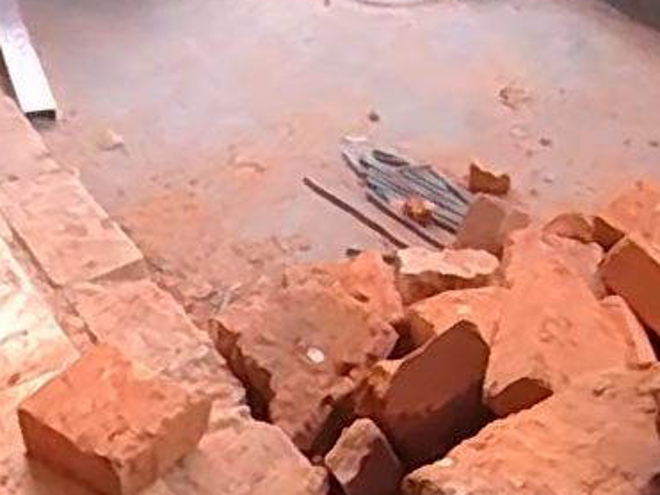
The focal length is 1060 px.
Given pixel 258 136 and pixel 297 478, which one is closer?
pixel 297 478

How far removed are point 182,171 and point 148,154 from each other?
5.4 centimetres

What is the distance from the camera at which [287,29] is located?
153.9 centimetres

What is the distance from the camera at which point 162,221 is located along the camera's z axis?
117.0 cm

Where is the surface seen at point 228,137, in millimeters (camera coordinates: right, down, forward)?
(-119, -129, 1277)

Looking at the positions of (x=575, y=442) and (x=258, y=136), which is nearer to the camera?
(x=575, y=442)

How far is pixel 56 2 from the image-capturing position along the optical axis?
155.1 centimetres

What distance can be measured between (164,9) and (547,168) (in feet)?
2.044

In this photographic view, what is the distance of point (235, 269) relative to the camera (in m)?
1.112

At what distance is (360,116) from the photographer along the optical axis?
1353 mm

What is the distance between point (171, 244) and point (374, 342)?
32.2cm

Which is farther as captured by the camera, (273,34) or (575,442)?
(273,34)

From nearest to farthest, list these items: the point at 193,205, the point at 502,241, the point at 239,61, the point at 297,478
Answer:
the point at 297,478
the point at 502,241
the point at 193,205
the point at 239,61

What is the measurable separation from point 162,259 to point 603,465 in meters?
0.683

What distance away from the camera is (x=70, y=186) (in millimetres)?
1108

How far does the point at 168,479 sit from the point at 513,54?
90.1cm

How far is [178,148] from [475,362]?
2.088 feet

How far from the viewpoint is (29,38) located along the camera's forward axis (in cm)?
142.7

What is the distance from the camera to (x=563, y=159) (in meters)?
1.313

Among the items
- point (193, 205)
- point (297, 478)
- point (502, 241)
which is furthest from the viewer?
point (193, 205)

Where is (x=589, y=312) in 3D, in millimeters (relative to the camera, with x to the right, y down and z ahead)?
(189, 47, 755)

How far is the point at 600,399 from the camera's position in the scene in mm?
585

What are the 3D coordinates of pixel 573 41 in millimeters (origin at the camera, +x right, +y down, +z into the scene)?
(354, -298, 1529)
